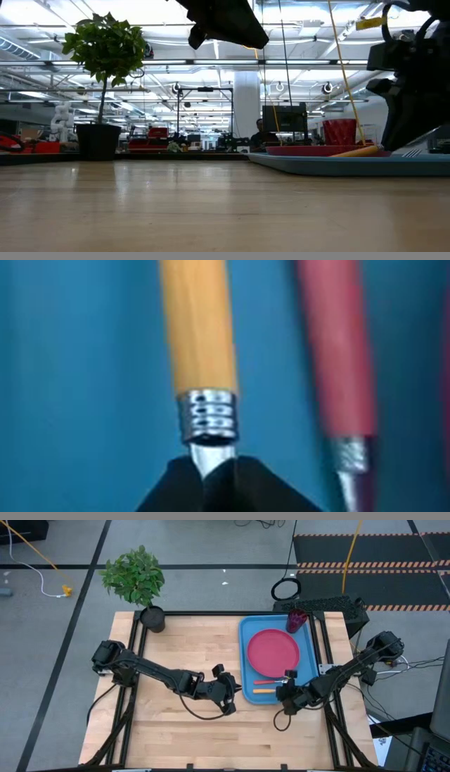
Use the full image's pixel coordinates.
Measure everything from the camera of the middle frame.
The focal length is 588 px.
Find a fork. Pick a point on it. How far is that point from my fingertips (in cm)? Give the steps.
Where the fingertips would meet: at (205, 482), depth ~ 10.9 cm
Fork: at (318, 271), depth ~ 14.9 cm
Ahead = object depth - fingertip depth = 14.9 - 10.9 = 4.0 cm
Right of the fingertips ~ 3.3 cm
Down from the fingertips ~ -4.7 cm
Distance = sqrt(ahead**2 + right**2 + down**2) = sqrt(4.0**2 + 3.3**2 + (-4.7)**2) = 7.0 cm
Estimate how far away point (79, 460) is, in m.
0.133
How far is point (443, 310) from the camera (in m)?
0.165
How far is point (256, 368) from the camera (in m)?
0.148
